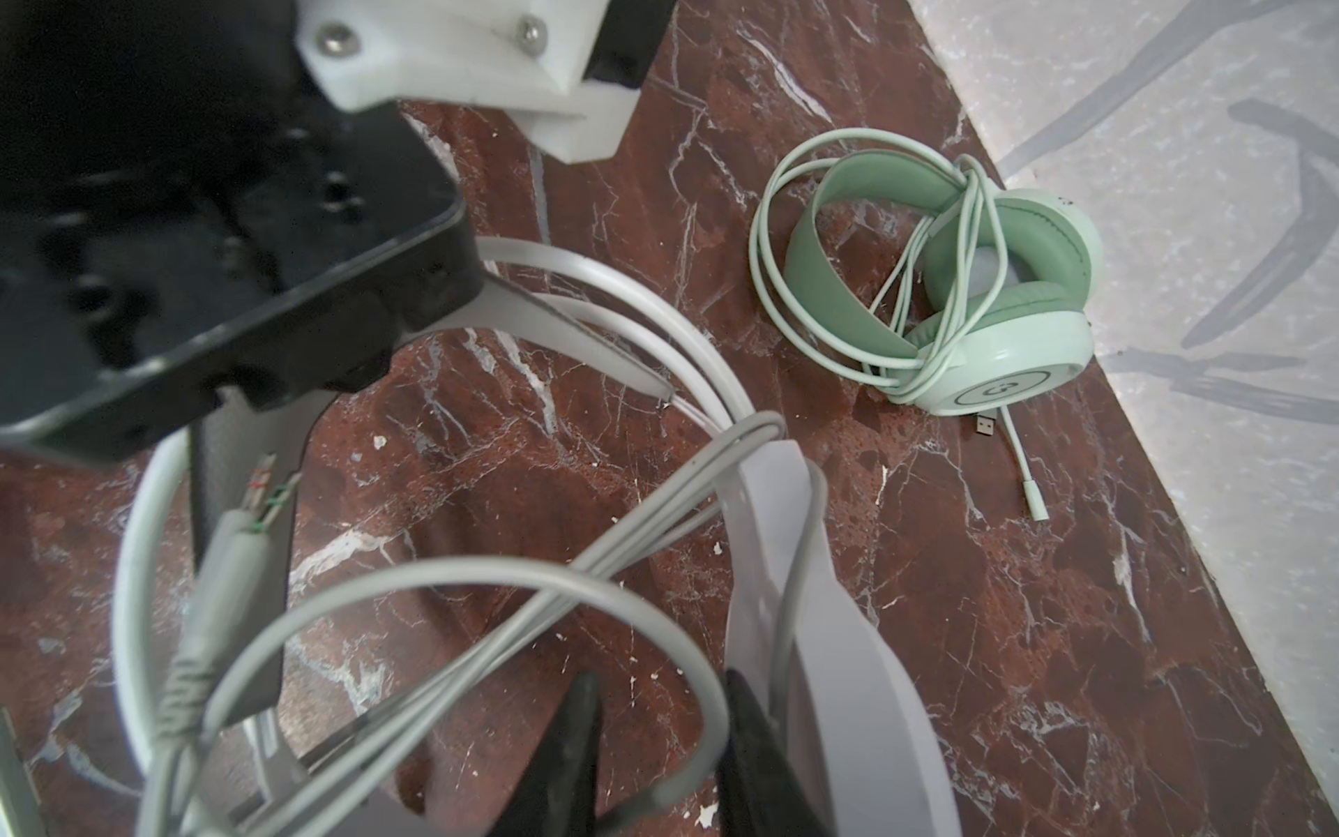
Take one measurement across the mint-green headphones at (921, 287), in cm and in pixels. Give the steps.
Physical span ≈ 15.5 cm
Opposite edges: (877, 386), (978, 163)
Span in pixels = √((978 − 877)² + (386 − 163)²) = 245 px
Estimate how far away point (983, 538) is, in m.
0.346
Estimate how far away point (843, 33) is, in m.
0.412
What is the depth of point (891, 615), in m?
0.308
